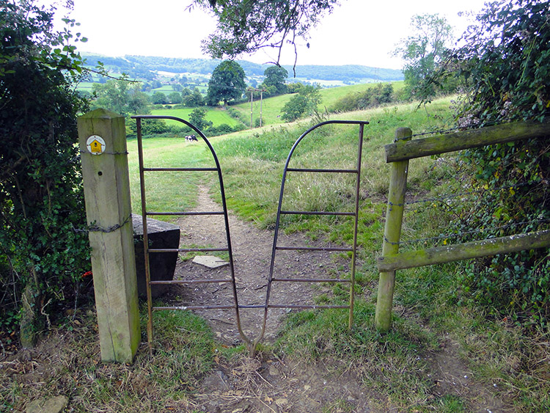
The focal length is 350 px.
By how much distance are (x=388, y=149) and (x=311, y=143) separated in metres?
9.81

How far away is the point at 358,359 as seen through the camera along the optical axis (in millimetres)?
2801

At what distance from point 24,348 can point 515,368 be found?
374 centimetres

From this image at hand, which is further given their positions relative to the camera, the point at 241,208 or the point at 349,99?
the point at 349,99

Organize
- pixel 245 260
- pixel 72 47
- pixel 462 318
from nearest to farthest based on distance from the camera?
pixel 72 47, pixel 462 318, pixel 245 260

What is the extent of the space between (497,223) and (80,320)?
12.5 ft

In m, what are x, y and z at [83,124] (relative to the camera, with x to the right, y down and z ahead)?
(-1.30, -0.56, 2.39)

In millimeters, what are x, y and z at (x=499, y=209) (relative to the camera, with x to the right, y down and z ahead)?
(2027, 27, 3197)

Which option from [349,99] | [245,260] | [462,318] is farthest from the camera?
[349,99]

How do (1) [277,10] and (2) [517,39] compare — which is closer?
(2) [517,39]

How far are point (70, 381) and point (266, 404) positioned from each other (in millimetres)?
1418

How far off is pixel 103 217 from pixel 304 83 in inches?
1616

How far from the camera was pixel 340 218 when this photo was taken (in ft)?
19.5

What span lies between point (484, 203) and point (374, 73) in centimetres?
4814

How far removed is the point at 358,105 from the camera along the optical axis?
103 ft

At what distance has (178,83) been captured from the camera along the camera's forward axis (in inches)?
1918

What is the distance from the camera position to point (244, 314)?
12.4 ft

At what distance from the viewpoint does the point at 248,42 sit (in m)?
6.36

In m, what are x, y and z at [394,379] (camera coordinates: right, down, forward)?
(0.88, 1.28, 2.62)

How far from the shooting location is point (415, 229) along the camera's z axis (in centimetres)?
480

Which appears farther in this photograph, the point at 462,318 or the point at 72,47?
the point at 462,318

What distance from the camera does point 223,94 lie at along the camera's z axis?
47656 mm

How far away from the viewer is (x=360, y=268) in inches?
172
